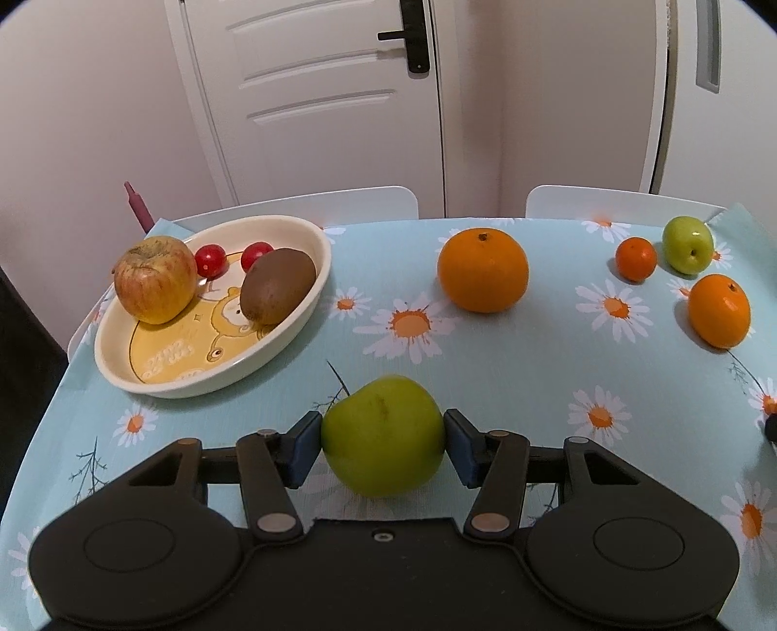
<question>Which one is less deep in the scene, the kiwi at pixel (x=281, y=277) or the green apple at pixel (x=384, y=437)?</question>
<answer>Between the kiwi at pixel (x=281, y=277) and the green apple at pixel (x=384, y=437), the one that comes first in depth is the green apple.</answer>
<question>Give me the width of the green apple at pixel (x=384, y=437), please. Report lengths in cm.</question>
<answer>Edge to edge, the green apple at pixel (x=384, y=437) spans 4.7 cm.</answer>
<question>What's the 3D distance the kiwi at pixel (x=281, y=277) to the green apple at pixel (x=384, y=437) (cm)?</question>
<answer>The Euclidean distance from the kiwi at pixel (x=281, y=277) to the green apple at pixel (x=384, y=437) measures 14.4 cm.</answer>
